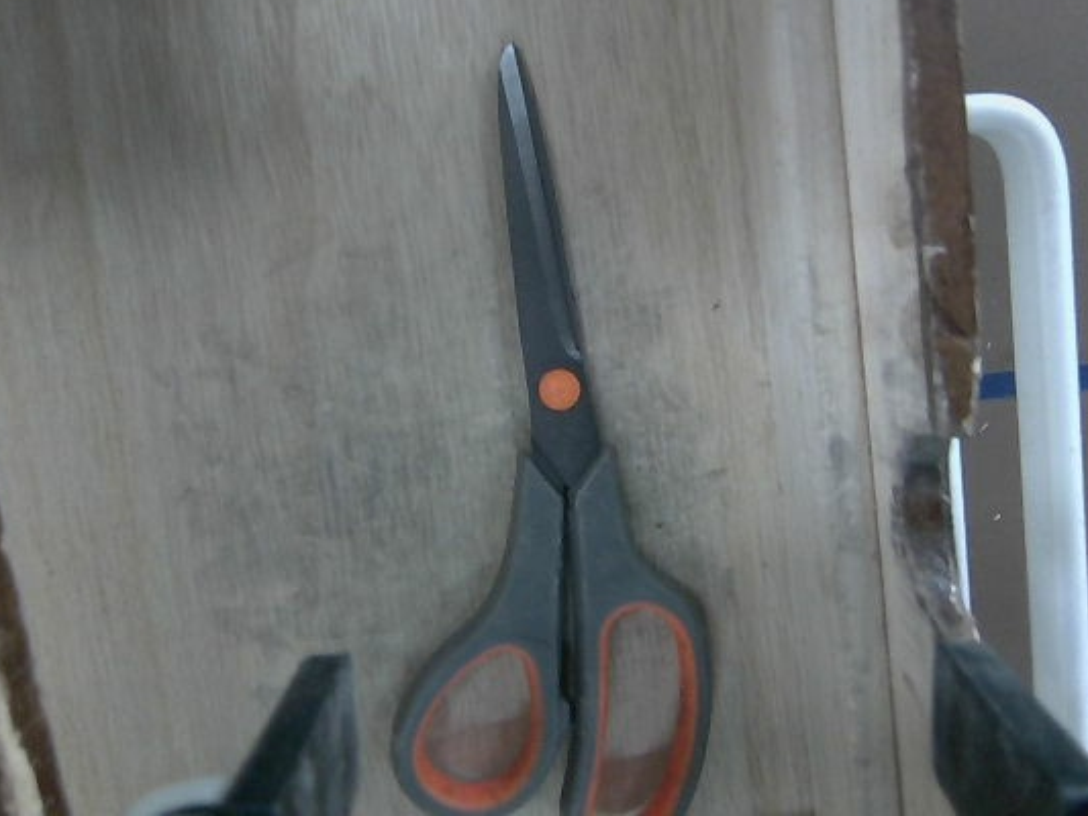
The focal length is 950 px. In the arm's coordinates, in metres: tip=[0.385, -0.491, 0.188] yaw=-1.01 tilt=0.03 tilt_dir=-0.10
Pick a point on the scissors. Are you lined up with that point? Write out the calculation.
Scissors: at (558, 513)
Going straight down, the gripper lands at: (615, 545)
Offset right in the picture ≈ -0.014 m
Offset up in the picture ≈ 0.009 m
Picture right, in the arm's axes = (cos(yaw), sin(yaw)) = (cos(-1.01), sin(-1.01)) = (0.532, -0.847)
Picture up, in the arm's axes = (-sin(yaw), cos(yaw)) = (0.847, 0.532)
Move = offset right × picture right + offset up × picture up = -0.014 × (0.532, -0.847) + 0.009 × (0.847, 0.532) = (0.000, 0.017) m
New position = tip + move = (0.385, -0.491) + (0.000, 0.017) = (0.385, -0.474) m
Distance to move = √(0.000² + 0.017²) = 0.017 m
Lined up (within 0.02 m)? 0.017 < 0.02, so yes
